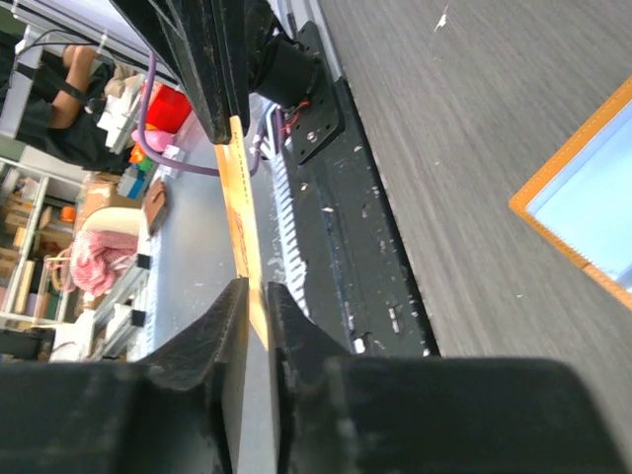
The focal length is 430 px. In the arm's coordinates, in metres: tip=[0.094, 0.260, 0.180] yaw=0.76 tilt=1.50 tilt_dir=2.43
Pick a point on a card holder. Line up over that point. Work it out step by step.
Card holder: pixel (596, 201)
Spot straight below the gripper: (254, 286)
Offset right in the picture ≈ 0.072 m
Offset up in the picture ≈ 0.063 m
Picture right, in the arm's axes = (cos(yaw), sin(yaw)) = (cos(0.76), sin(0.76)) = (0.725, 0.689)
Picture up, in the arm's axes = (-sin(yaw), cos(yaw)) = (-0.689, 0.725)
Move = offset right · picture right + offset up · picture up = 0.072 · (0.725, 0.689) + 0.063 · (-0.689, 0.725) = (0.009, 0.095) m
Target = tip + move = (0.094, 0.260) + (0.009, 0.095) = (0.103, 0.355) m
Distance to move = √(0.009² + 0.095²) = 0.095 m
Lined up to begin with (within 0.02 m)? 0.095 ≥ 0.02, so no
